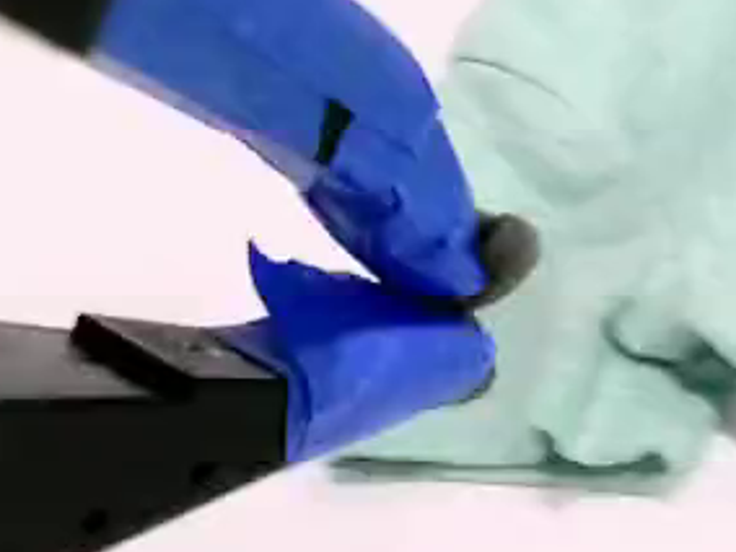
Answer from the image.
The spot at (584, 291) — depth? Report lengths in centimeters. Roughly 19.9 cm from the viewpoint.
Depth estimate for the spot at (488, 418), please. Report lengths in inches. Estimated at 7.5 in.
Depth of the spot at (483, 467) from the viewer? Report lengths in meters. The camera is 0.188 m from the spot at (483, 467).
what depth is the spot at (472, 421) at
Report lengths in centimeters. Roughly 19.2 cm.
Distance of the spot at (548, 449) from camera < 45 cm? yes
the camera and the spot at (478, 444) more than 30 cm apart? no
